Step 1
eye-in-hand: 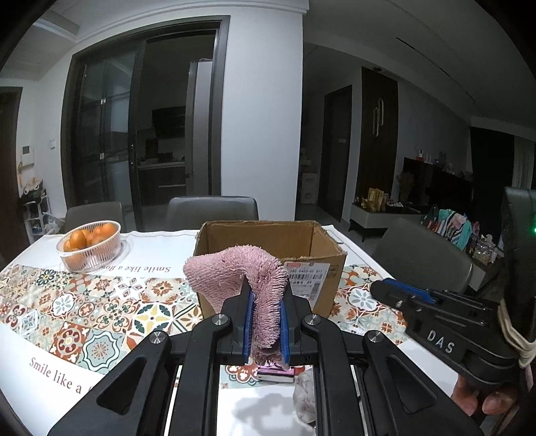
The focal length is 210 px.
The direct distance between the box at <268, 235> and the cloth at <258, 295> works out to 0.32 metres.
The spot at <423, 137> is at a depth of 2.29 metres.
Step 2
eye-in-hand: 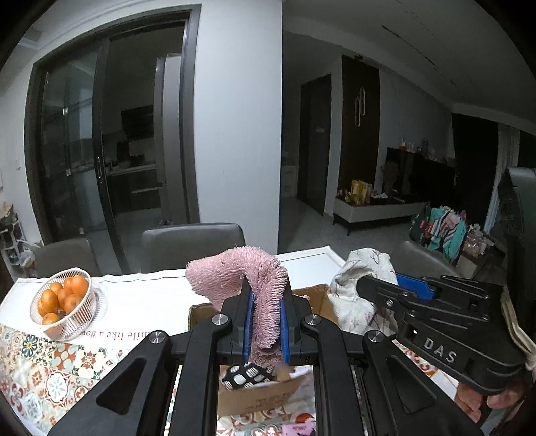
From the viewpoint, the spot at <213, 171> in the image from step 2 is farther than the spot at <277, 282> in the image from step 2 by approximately 1.17 metres.
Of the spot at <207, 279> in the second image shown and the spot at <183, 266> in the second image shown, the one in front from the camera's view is the spot at <207, 279> in the second image shown.
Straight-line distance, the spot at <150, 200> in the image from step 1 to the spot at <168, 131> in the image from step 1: 1.24 metres.
